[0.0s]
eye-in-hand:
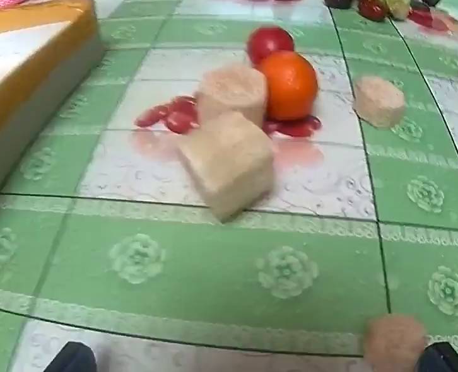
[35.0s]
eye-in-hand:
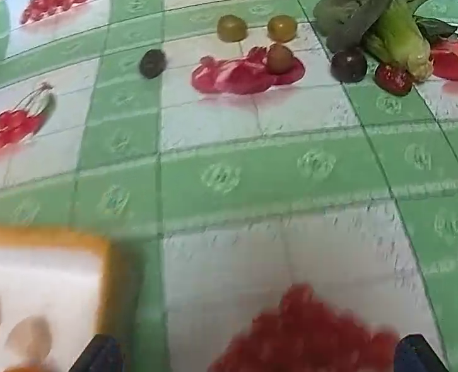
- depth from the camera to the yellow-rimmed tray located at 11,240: 18 centimetres
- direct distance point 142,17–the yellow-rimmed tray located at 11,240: 27 centimetres
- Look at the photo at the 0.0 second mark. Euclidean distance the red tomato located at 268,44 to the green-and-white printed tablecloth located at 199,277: 14 centimetres
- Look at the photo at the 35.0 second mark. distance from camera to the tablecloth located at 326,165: 23 centimetres
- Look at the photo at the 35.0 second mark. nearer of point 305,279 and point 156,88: point 305,279
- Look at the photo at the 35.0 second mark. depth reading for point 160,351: 17 centimetres
